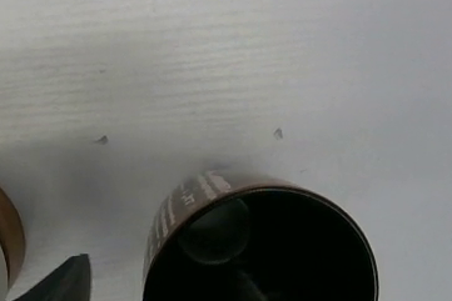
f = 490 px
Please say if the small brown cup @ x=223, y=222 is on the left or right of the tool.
right
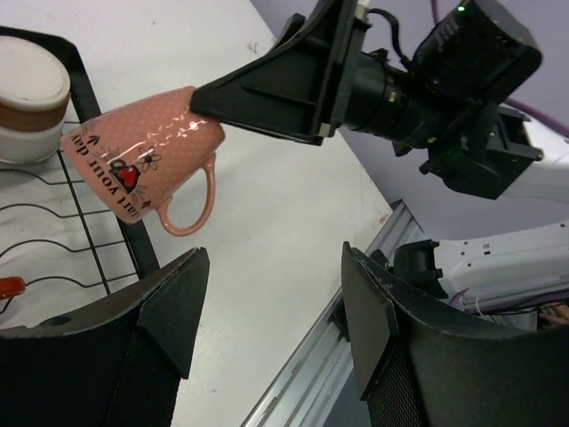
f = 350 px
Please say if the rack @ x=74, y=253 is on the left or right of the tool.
left
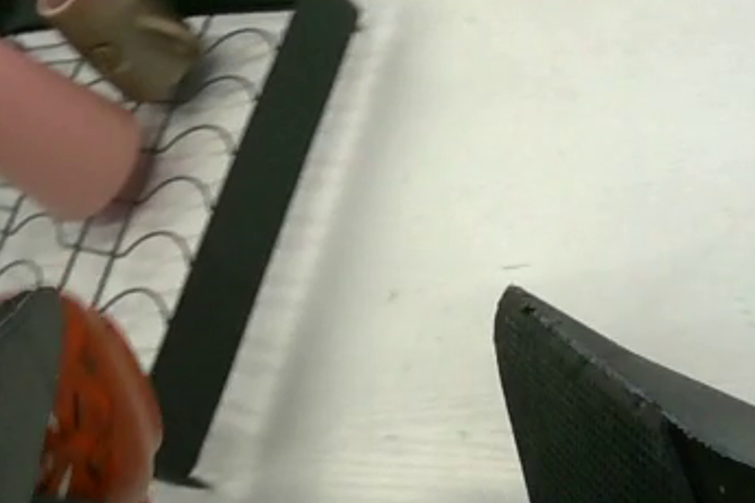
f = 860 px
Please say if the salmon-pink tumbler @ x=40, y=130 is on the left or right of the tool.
left
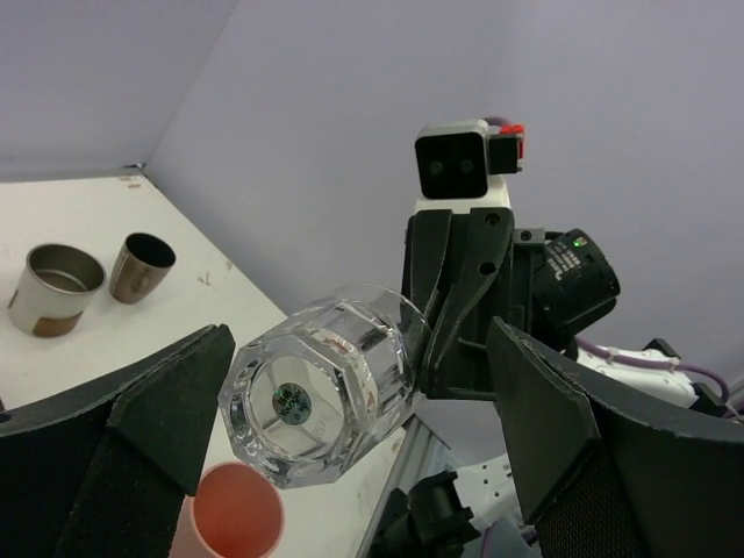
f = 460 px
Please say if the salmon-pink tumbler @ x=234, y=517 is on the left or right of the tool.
left
